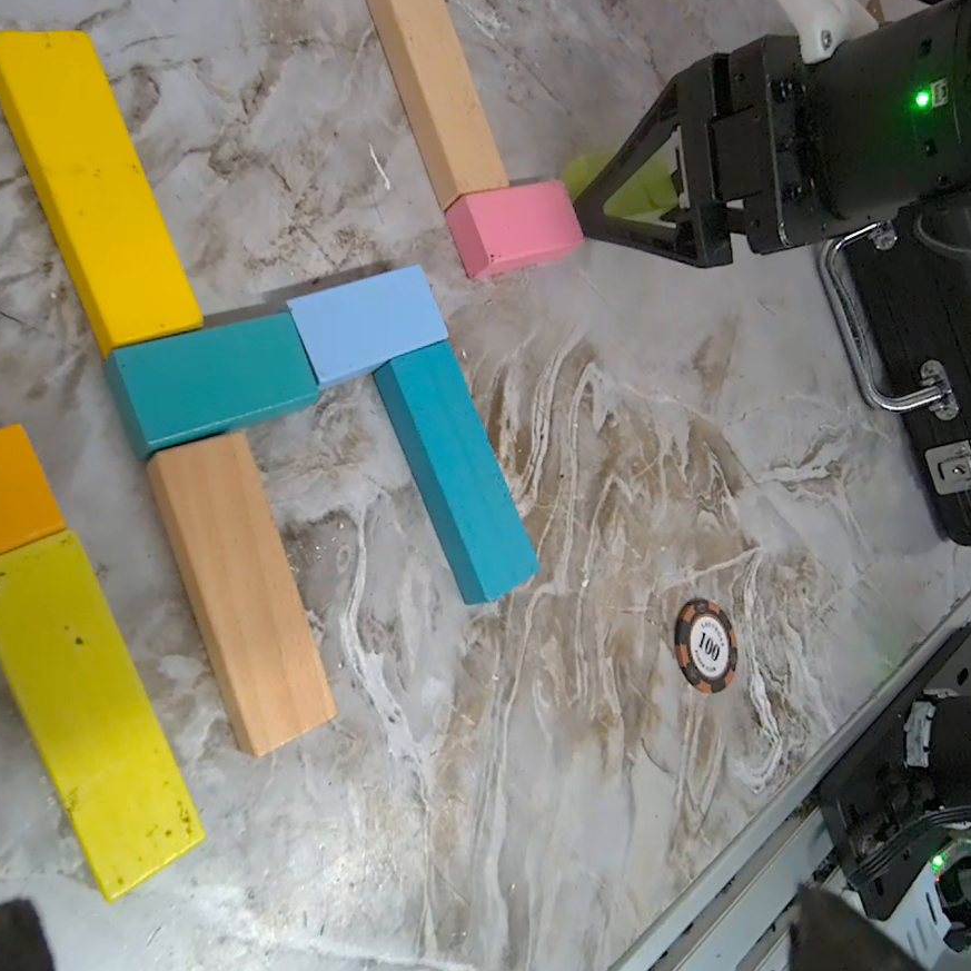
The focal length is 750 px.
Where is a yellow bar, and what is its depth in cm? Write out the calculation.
Pixel: (62, 652)
Edges: (17, 551), (158, 871)
Size in pixels = √((158 - 17)² + (871 - 551)²) = 350 px
Actual size ≈ 8.8 cm
Depth = focal length · actual size / size in pixels = 750 · 8.8 / 350 = 18.9 cm
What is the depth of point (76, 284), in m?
0.223
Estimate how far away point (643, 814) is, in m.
0.312
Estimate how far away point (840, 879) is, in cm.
36.8
